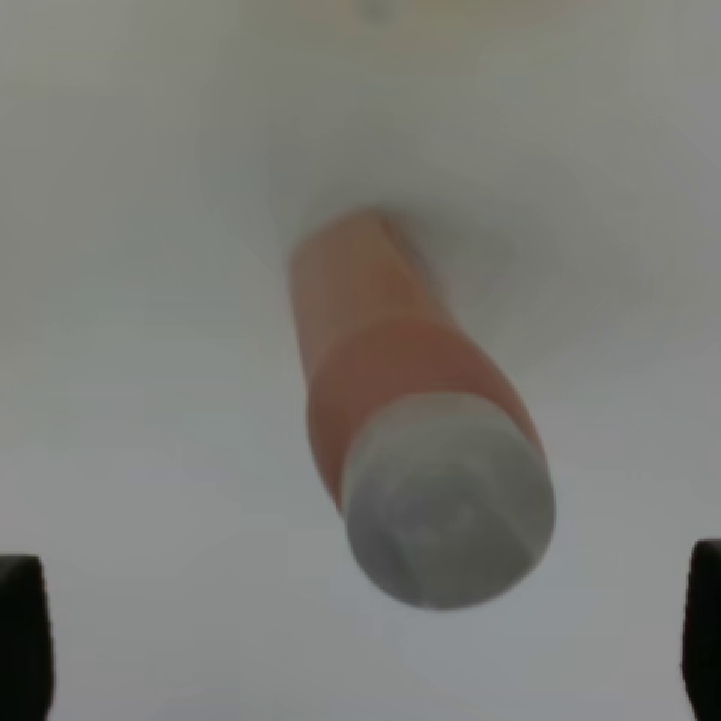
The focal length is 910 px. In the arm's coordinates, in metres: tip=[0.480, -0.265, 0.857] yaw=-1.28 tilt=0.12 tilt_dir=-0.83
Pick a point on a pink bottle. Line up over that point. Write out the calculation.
Pink bottle: pixel (419, 436)
Going straight down, the gripper lands at: (277, 305)
Offset right in the image ≈ 0.013 m
Offset up in the image ≈ 0.011 m (as if seen from straight overhead; perspective puts the point's pixel below the landing spot)
Image right, in the arm's axes = (cos(yaw), sin(yaw)) = (cos(-1.28), sin(-1.28)) = (0.287, -0.958)
Image up, in the arm's axes = (-sin(yaw), cos(yaw)) = (0.958, 0.287)
Move = offset right · image right + offset up · image up = 0.013 · (0.287, -0.958) + 0.011 · (0.958, 0.287) = (0.014, -0.009) m
New position = tip + move = (0.480, -0.265) + (0.014, -0.009) = (0.494, -0.274) m
Distance to move = √(0.014² + (-0.009)²) = 0.017 m
Lined up to begin with (within 0.02 m)? 0.017 < 0.02, so yes
